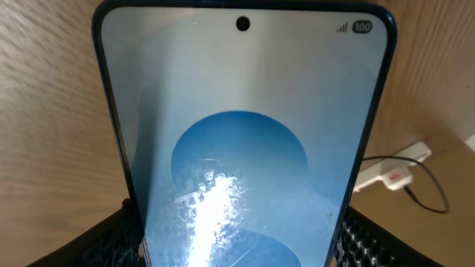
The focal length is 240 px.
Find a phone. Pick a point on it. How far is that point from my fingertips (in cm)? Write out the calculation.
Where the fingertips would meet: pixel (236, 219), depth ≈ 9.5 cm
Phone: pixel (243, 80), depth ≈ 6.4 cm
Forward = object depth − fingertip depth = 6.4 − 9.5 = -3.1 cm
Right of the fingertips ≈ 0.2 cm
Down from the fingertips ≈ -4.8 cm
Straight-line distance = √(forward² + right² + down²) = √((-3.1)² + 0.2² + (-4.8)²) = 5.7 cm
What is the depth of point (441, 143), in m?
0.620
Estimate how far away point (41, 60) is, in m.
0.086
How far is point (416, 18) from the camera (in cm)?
14.4
